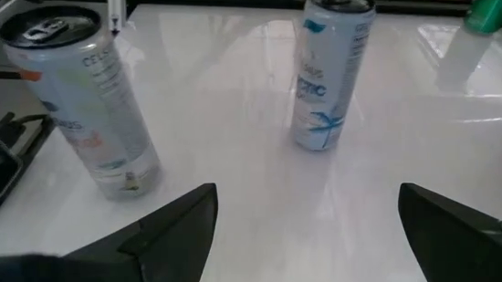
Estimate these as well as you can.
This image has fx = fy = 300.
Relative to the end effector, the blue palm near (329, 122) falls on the right.
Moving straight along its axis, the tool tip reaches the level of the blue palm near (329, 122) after 192 mm.
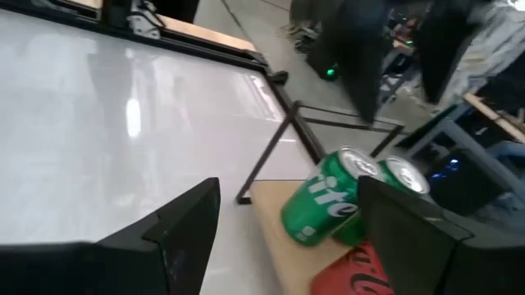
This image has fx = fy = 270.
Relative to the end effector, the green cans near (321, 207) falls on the right.
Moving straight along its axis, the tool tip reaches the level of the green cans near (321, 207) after 150 mm.
